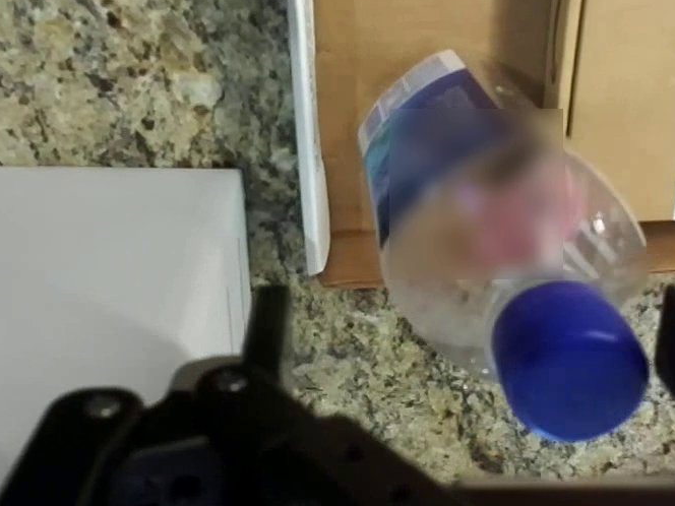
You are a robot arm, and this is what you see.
am i right that the blue label located at (424,124) is further from camera than the surface at (345,495)
=> yes
am i right that the brown cardboard panel located at (632,63) is further from camera than the surface at (205,304)
=> yes
am i right that the surface at (131,105) is further from camera than the surface at (518,255)
=> yes
am i right that the surface at (58,229) is further from camera than the surface at (486,471)
=> no
Report the depth value at the surface at (661,126). Give it in millimetres. Roughly is fine.
=> 291 mm
Please determine how far apart the surface at (486,471) and the brown cardboard panel located at (632,63) are. Give it in millimetres. Roughly is fine.
=> 234 mm
